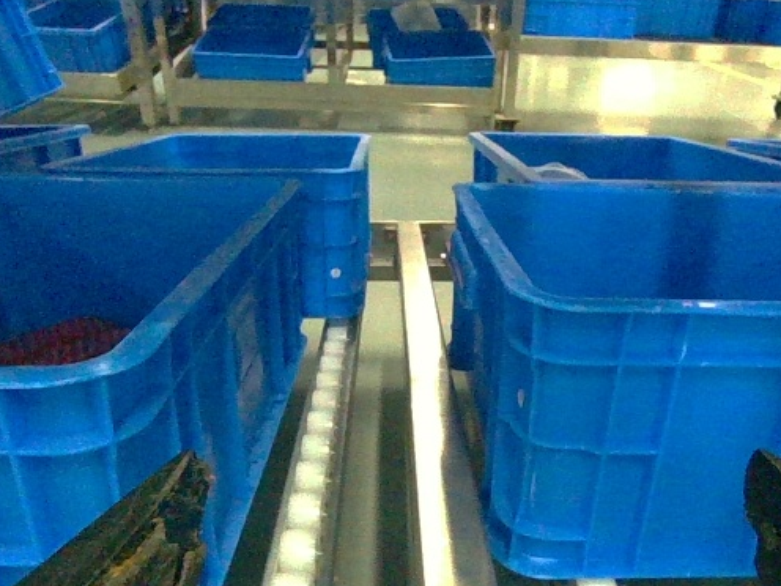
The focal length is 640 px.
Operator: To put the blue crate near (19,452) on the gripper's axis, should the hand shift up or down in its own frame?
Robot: down
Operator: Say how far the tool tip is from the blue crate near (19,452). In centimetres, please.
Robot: 18.9 cm
